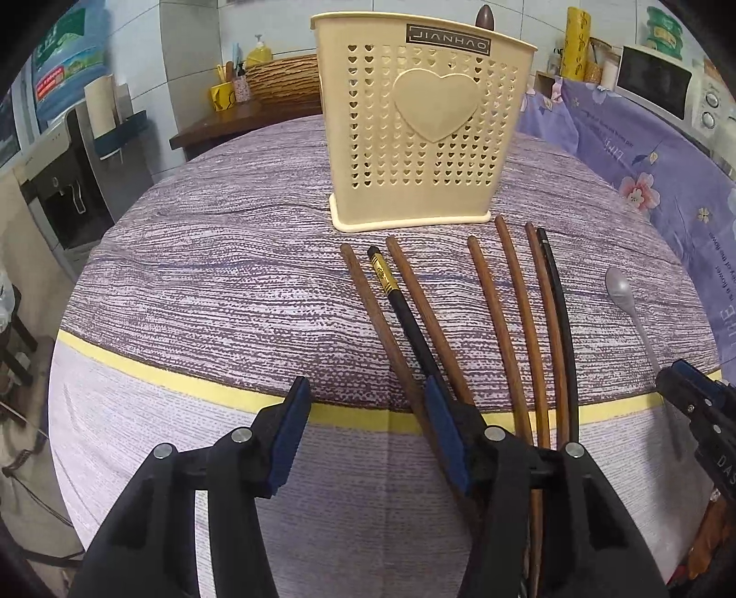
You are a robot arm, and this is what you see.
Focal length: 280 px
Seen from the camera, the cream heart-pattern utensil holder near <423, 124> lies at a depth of 14.3cm.
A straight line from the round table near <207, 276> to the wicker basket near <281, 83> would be 64.9cm long.
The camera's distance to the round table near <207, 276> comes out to 17.6cm.
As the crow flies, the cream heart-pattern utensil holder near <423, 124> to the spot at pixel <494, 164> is 6.6cm.
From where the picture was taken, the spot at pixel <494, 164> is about 17.3cm away.
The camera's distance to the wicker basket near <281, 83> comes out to 51.4cm.
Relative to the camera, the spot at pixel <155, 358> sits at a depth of 13.5cm.
